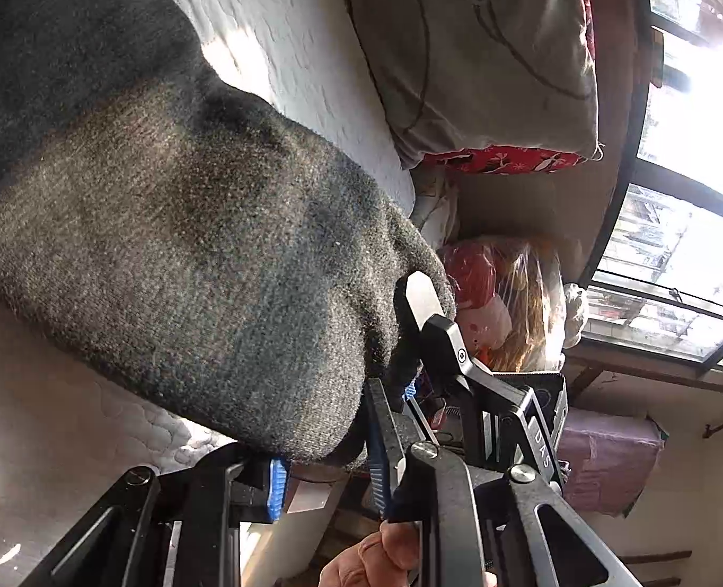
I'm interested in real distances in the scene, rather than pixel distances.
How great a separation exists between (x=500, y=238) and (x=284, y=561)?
74.88 inches

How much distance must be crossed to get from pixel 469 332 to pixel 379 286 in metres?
0.714

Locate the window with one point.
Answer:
(684, 254)

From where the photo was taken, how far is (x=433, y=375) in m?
0.133

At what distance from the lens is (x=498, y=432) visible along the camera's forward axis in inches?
5.01

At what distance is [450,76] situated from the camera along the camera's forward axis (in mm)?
279

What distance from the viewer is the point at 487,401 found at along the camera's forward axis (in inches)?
4.88

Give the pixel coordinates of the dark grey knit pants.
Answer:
(143, 232)

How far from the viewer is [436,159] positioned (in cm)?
50.1

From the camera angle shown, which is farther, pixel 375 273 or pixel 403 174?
pixel 403 174

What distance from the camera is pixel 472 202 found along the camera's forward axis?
0.858 meters

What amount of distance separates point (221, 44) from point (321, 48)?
11.2 centimetres

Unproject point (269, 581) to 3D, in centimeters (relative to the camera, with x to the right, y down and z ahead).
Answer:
(-46.2, 160.9, 123.4)

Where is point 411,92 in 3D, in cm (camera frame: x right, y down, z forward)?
(6.0, -22.0, 30.7)

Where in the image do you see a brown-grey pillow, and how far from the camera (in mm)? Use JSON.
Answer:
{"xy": [477, 47], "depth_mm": 242}

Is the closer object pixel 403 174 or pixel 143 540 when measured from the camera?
pixel 143 540

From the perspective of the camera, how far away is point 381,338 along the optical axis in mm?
120

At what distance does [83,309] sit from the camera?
0.054 meters

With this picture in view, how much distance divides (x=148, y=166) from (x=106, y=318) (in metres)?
0.043

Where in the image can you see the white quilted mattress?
[27, 424]

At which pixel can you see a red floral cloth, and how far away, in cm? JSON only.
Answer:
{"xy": [499, 160], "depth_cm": 46.3}

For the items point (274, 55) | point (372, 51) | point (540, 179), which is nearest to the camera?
point (274, 55)
